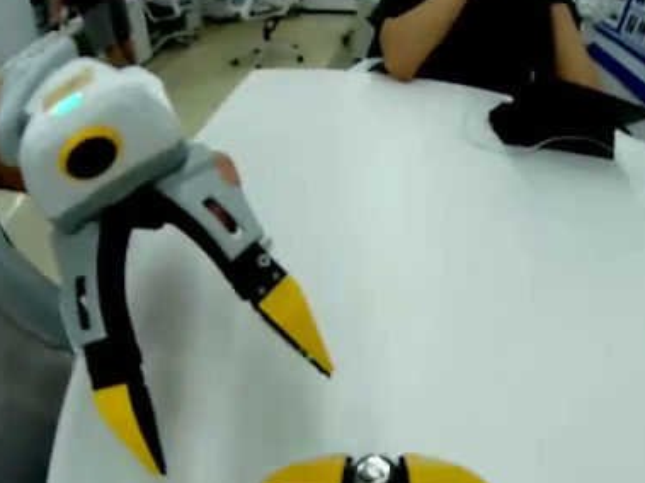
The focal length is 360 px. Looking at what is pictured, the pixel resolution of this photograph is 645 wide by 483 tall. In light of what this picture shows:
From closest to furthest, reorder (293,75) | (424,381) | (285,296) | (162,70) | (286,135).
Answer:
(285,296)
(424,381)
(286,135)
(293,75)
(162,70)

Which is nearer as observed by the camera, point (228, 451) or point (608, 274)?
point (228, 451)

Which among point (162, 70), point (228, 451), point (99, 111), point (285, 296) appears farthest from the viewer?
point (162, 70)

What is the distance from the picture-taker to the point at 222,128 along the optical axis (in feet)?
1.451

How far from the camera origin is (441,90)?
0.527m

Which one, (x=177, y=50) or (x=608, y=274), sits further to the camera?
(x=177, y=50)

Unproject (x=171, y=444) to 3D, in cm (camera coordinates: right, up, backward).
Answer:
(-10.7, -12.9, -19.6)

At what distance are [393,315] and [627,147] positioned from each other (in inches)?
23.66

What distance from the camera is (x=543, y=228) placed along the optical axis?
1.049ft

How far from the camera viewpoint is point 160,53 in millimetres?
3196

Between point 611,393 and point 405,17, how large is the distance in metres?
0.577

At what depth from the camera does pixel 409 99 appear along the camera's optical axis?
49.5 centimetres

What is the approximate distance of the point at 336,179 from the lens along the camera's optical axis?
1.195ft

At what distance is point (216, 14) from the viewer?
12.300 ft

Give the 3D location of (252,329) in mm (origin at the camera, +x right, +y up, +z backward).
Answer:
(-52, -63, -254)

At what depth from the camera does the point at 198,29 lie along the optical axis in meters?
3.632

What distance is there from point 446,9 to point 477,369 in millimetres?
523

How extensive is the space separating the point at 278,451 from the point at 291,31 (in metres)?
3.833

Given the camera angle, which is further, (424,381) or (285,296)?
(424,381)

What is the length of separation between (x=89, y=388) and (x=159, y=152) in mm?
200

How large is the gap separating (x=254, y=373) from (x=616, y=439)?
283 millimetres

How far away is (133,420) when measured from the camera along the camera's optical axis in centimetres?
13.1

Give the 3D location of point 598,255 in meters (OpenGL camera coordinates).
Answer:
(0.286, -0.006, -0.295)
